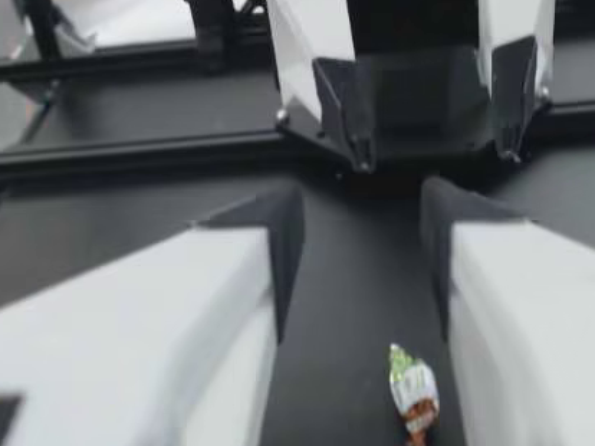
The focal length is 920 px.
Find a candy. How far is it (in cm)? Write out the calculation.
Position in the image: (416, 399)
Edges: (395, 406), (439, 397)
Size in pixels = √((439 − 395)² + (406 − 397)²) = 45 px
Actual size ≈ 2.2 cm
Distance = focal length × actual size / size in pixels = 920 × 2.2 / 45 = 45.0 cm
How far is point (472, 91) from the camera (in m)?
0.647
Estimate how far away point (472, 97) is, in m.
0.650
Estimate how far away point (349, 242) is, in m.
0.587
